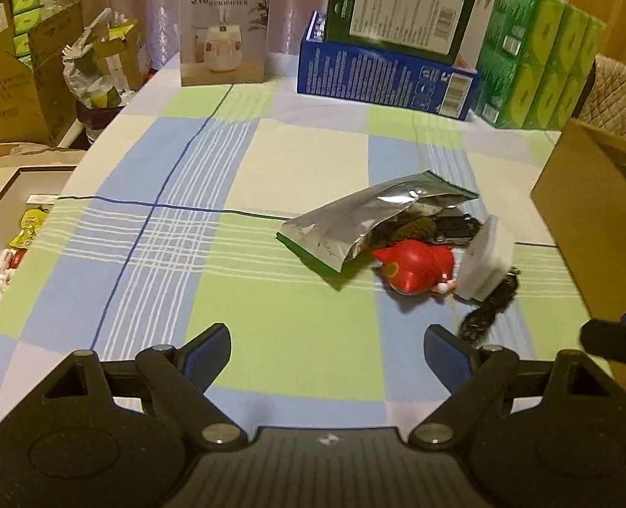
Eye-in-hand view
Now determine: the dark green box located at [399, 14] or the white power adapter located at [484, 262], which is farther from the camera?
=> the dark green box
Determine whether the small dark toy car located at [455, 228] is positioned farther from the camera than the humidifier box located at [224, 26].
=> no
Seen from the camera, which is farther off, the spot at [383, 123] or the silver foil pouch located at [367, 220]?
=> the spot at [383, 123]
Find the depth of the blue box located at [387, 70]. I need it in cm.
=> 48.7 centimeters
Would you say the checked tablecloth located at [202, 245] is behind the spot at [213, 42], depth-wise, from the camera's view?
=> no
